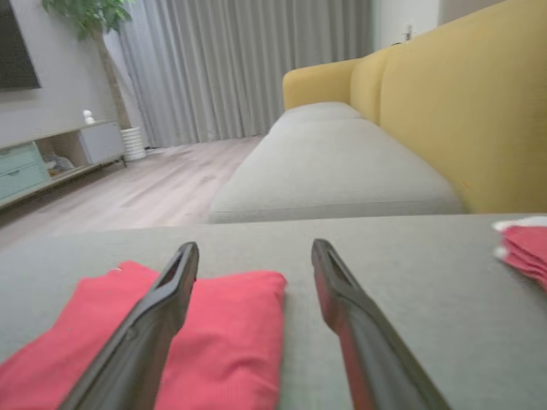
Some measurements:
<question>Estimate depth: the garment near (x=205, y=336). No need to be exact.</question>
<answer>0.2 metres</answer>
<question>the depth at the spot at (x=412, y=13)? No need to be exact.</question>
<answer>1.9 metres</answer>
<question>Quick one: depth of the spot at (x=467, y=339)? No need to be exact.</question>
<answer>0.2 metres</answer>
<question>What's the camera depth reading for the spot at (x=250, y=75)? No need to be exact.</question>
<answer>3.5 metres</answer>
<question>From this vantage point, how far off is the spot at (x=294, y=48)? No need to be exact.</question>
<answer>3.4 metres</answer>
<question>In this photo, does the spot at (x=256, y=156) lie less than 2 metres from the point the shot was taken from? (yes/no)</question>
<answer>yes</answer>
